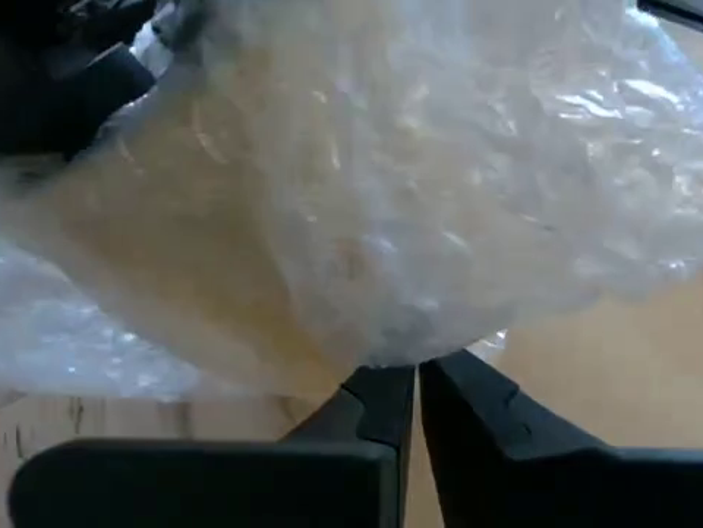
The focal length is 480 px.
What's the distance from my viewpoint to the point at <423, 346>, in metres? 0.089 m
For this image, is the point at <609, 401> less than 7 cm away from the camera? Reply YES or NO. NO
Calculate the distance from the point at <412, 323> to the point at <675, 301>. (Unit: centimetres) 10.2 cm
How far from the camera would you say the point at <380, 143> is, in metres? 0.106 m
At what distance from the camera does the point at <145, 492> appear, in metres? 0.037 m
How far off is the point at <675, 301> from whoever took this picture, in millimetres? 148 mm
